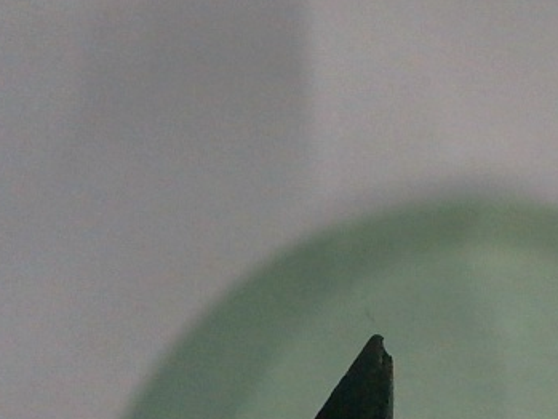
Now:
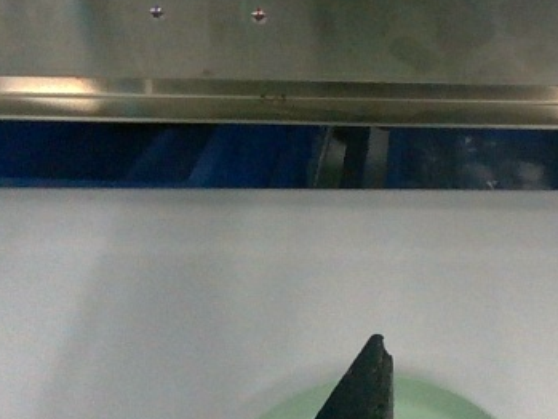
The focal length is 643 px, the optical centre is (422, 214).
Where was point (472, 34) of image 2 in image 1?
out of view
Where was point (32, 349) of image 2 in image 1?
out of view
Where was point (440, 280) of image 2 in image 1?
out of view
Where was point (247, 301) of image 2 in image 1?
[177, 49]
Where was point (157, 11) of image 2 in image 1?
out of view
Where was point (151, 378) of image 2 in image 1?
[23, 210]
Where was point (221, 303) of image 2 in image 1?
[131, 58]
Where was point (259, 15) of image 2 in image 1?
out of view
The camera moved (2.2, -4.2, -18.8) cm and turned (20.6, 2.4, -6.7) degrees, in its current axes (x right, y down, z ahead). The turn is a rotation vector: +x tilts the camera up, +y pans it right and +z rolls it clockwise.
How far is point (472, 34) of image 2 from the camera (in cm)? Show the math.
Same point in image 1: out of view, so can't triangulate
Estimated depth ≈ 36.3 cm
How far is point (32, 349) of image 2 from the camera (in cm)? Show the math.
Same point in image 1: out of view, so can't triangulate
Estimated depth ≈ 38.5 cm
